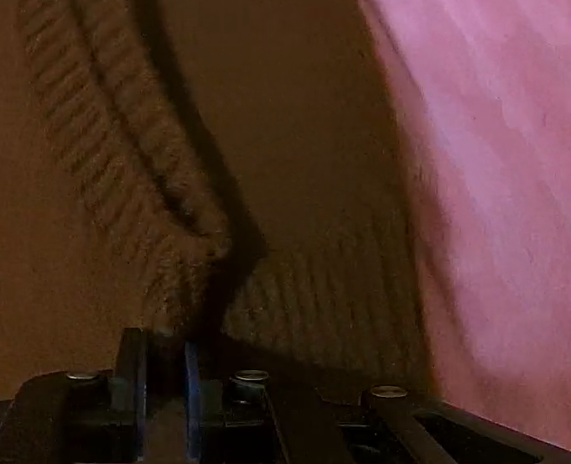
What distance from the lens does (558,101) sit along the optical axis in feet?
0.46

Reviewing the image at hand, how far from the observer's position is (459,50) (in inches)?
5.95

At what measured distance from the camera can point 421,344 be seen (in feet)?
0.48

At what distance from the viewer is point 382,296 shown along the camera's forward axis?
150 mm

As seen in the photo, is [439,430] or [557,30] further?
[557,30]

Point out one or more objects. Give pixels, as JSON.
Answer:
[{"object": "ribbed band", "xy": [87, 54]}]

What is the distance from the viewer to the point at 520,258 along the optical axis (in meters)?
0.14

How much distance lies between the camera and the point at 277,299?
0.519 ft

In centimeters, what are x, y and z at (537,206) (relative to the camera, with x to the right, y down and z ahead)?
(5.9, -0.5, 13.9)

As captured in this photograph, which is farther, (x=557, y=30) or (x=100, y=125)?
(x=100, y=125)

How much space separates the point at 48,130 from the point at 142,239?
6.3cm

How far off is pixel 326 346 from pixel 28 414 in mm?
86

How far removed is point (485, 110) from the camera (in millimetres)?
147

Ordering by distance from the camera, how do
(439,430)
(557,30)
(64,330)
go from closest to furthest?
(439,430) → (557,30) → (64,330)

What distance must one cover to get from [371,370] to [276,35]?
0.09 metres

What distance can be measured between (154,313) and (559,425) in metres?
0.10

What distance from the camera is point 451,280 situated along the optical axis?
0.478 ft

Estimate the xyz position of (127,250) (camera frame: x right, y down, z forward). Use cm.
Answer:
(-4.1, 0.5, 16.2)
